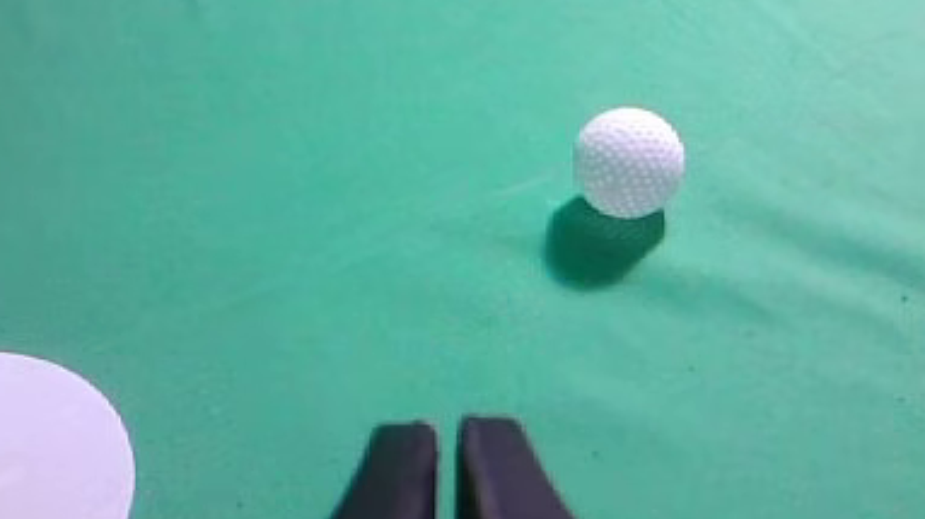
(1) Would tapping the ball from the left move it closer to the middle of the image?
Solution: no
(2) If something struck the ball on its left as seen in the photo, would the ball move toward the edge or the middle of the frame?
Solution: the edge
